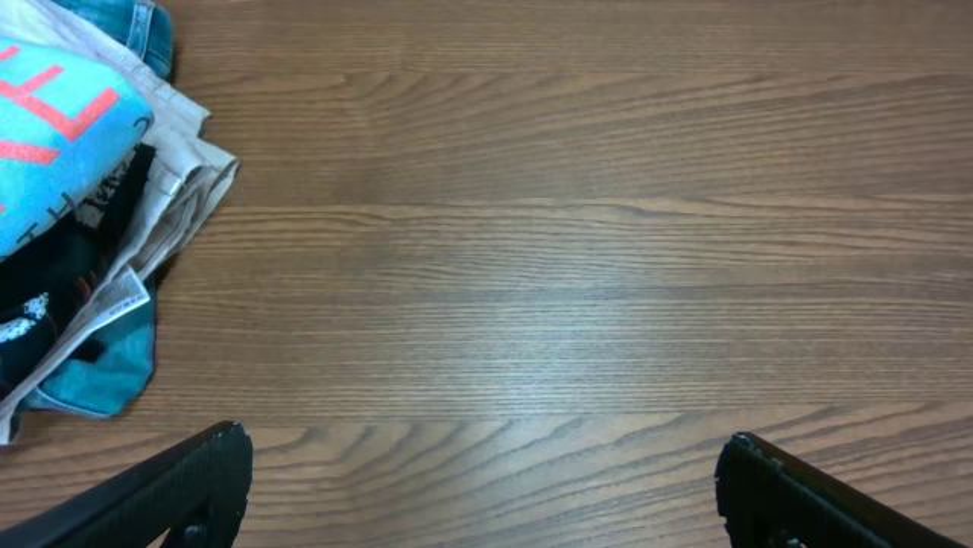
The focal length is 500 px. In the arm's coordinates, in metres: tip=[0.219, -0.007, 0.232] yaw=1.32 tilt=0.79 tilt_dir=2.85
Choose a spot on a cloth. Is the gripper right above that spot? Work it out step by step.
Cloth: at (76, 116)
Going straight down, the gripper lands at: (466, 448)
Error right in the image ≈ -0.186 m
Error up in the image ≈ 0.141 m
Image right, in the arm's axes = (cos(yaw), sin(yaw)) = (cos(1.32), sin(1.32)) = (0.248, 0.969)
Image up, in the arm's axes = (-sin(yaw), cos(yaw)) = (-0.969, 0.248)
Move = error right × image right + error up × image up = -0.186 × (0.248, 0.969) + 0.141 × (-0.969, 0.248) = (-0.183, -0.145) m
Target = tip + move = (0.219, -0.007) + (-0.183, -0.145) = (0.036, -0.152) m
Distance to move = √((-0.183)² + (-0.145)²) = 0.233 m
Lined up (within 0.02 m)? 0.233 ≥ 0.02, so no
